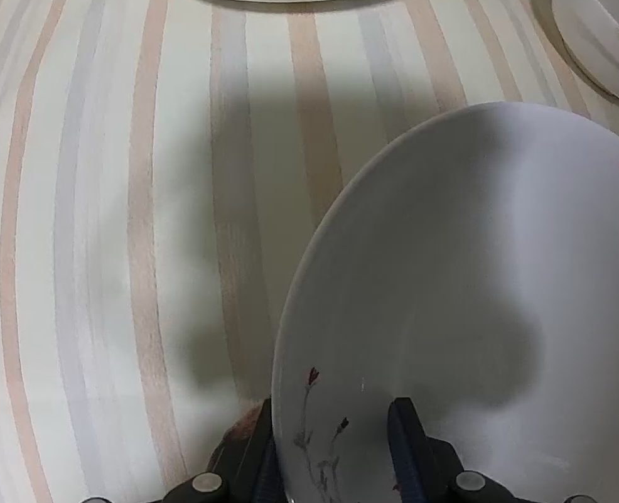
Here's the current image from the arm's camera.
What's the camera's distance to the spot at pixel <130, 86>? About 175 millimeters
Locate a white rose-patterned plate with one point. <508, 321>
